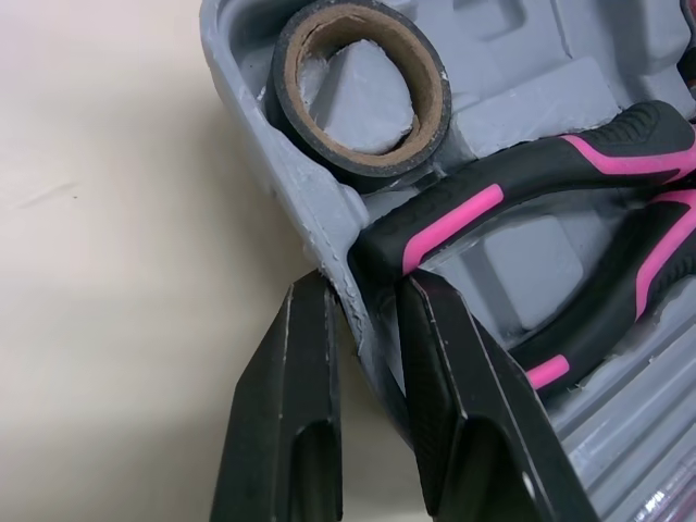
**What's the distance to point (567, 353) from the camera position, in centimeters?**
10.1

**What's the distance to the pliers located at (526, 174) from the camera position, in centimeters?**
9.5

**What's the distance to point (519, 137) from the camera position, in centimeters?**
10.5

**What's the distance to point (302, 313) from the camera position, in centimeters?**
7.3

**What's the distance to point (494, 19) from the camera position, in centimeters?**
11.8

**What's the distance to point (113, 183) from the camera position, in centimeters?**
11.0

